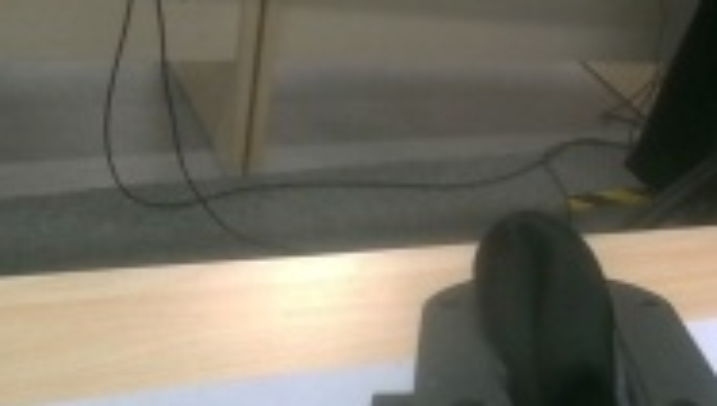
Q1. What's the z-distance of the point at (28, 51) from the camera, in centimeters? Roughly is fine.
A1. 133 centimeters

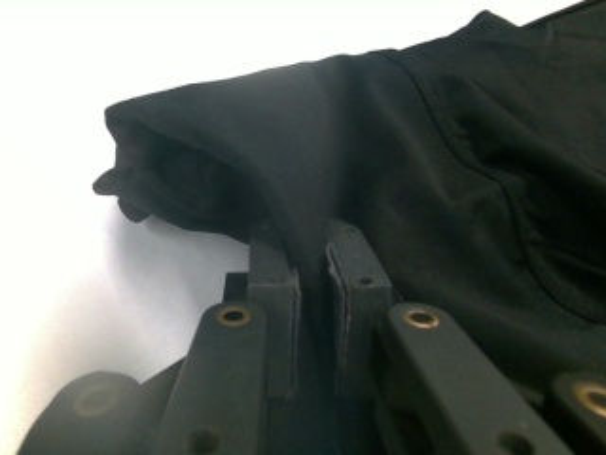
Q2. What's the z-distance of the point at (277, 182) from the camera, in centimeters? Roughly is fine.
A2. 9 centimeters

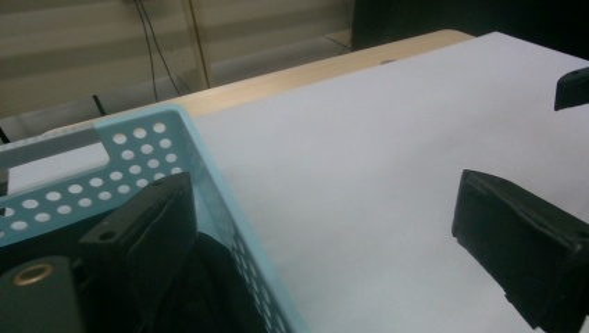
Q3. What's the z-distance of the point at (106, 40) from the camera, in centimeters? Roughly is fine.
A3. 116 centimeters

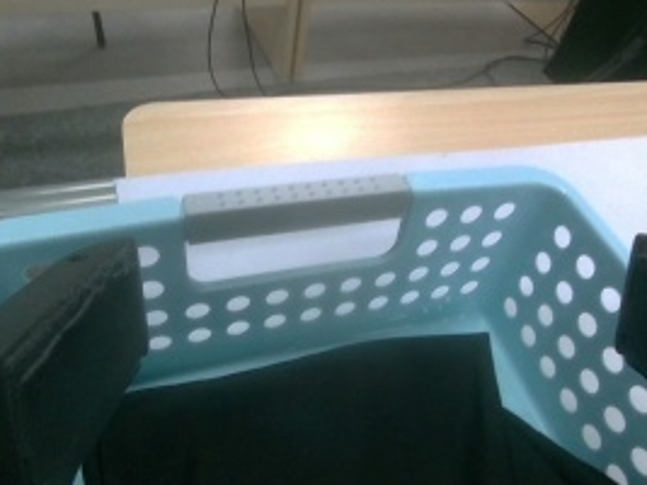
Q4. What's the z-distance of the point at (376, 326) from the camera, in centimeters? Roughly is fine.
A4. 24 centimeters

